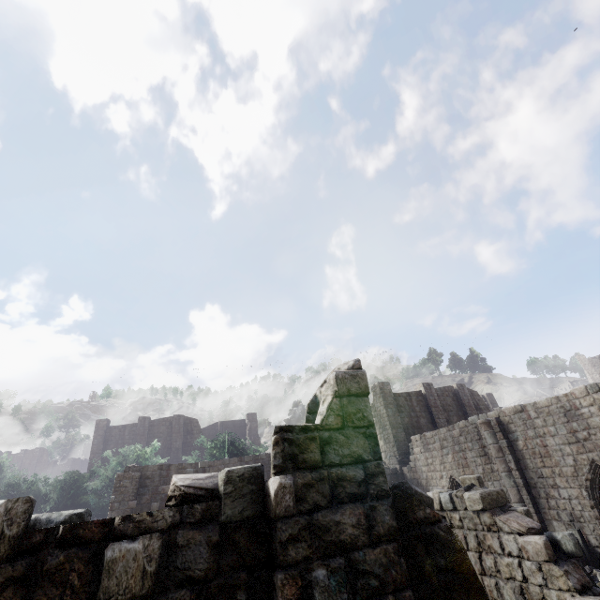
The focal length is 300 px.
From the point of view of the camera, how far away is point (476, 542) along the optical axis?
708 centimetres

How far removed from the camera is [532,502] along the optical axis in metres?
14.5

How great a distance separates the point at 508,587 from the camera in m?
6.33

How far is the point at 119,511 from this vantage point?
16.9 meters

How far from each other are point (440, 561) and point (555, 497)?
15904 mm

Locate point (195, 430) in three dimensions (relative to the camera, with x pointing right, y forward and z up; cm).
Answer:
(-1392, 3994, -1741)

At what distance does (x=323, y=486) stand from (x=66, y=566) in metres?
2.22

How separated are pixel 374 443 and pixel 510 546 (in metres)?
5.84

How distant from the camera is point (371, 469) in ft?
10.9

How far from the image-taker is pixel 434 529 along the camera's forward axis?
3.49 meters

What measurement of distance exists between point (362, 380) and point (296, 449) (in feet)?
4.07

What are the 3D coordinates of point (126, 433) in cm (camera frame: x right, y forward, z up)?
(-2223, 3834, -1707)

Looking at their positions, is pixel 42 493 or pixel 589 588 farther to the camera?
pixel 42 493

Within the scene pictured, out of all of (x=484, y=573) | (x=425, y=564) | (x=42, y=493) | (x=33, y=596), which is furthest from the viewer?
(x=42, y=493)

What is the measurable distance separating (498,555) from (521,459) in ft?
37.6

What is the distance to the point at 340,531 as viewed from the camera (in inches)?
114

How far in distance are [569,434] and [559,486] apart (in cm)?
247

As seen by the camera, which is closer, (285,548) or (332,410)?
(285,548)

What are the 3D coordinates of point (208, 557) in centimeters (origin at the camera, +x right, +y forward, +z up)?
(-83, 271, -233)

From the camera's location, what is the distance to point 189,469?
1936 cm

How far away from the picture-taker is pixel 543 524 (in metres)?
14.1

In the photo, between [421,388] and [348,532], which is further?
[421,388]

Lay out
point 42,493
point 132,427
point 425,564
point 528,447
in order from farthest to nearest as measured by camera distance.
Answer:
1. point 132,427
2. point 42,493
3. point 528,447
4. point 425,564
